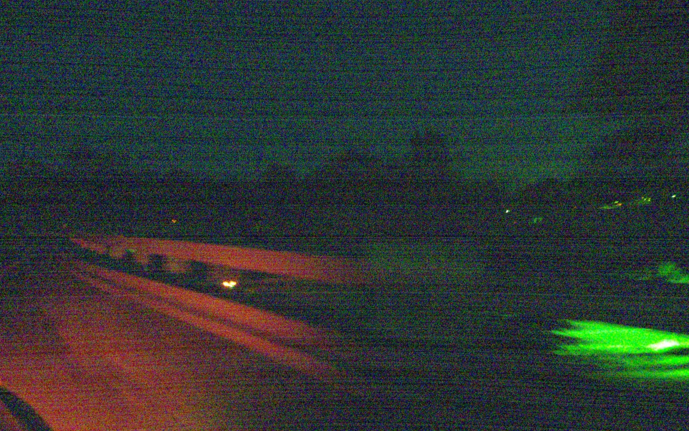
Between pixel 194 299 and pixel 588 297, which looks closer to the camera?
pixel 588 297

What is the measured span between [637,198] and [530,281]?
14.7 feet

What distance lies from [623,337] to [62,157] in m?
91.4

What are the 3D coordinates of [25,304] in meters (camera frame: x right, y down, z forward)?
(-7.98, 2.17, 10.75)

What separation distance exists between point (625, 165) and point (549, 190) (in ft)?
151

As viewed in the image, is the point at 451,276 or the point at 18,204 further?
the point at 18,204

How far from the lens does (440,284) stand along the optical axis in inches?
321

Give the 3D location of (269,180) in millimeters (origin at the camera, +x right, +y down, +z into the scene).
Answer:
(-12517, -5663, 70489)

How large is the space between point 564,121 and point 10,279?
20715mm

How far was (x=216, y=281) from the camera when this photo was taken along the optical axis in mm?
4181

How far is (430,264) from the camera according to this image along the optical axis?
28.4 feet

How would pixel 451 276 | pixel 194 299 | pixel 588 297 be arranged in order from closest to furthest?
pixel 451 276, pixel 588 297, pixel 194 299

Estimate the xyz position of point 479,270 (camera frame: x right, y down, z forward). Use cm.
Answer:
(253, 100, 767)

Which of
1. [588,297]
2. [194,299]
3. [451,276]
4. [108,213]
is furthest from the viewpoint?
[108,213]

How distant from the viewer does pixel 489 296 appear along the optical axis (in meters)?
7.88

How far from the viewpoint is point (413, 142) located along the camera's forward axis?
6727cm

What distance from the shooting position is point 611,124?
11531 millimetres

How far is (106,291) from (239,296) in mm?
28982

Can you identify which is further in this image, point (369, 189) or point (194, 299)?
point (369, 189)

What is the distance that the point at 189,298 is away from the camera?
48.3m

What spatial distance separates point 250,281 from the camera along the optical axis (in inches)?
158

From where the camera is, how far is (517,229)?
7.70 m

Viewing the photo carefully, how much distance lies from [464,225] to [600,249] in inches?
269
